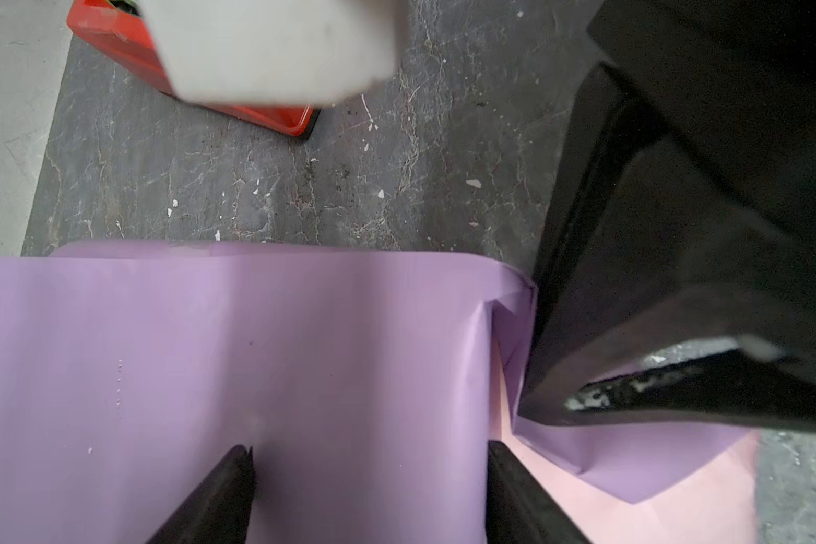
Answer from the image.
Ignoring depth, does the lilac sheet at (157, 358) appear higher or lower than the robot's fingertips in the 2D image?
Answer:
higher
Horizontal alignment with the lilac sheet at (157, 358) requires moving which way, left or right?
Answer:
left
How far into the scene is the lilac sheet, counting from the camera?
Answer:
11.3 cm
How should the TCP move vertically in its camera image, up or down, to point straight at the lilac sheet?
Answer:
up
